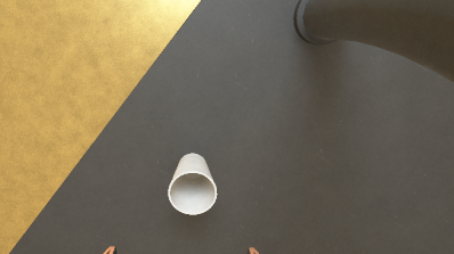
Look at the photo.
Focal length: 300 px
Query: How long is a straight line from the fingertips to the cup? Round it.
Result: 40 cm
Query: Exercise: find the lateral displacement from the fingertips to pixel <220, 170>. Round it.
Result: right by 7 cm
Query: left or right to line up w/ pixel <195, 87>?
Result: right
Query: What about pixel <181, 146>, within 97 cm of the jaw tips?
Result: yep
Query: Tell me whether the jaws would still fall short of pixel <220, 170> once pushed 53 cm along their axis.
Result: nope
